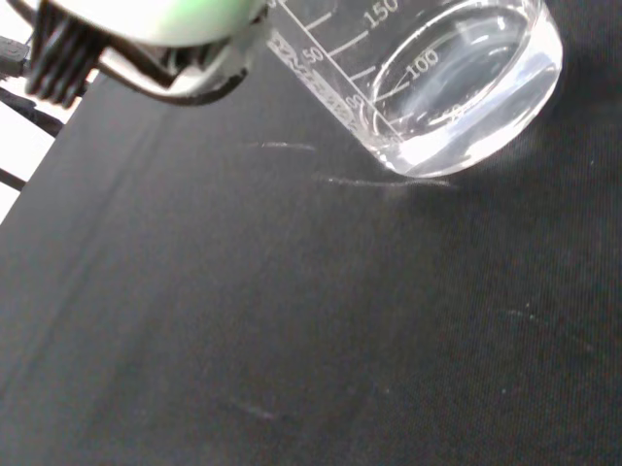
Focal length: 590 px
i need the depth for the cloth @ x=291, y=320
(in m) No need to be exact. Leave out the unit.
0.19
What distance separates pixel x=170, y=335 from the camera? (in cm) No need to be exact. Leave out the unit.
23
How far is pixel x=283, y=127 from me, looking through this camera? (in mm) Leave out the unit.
269
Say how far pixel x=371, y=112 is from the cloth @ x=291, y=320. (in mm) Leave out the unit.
70
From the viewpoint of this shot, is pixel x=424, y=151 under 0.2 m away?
yes
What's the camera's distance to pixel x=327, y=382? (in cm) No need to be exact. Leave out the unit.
16
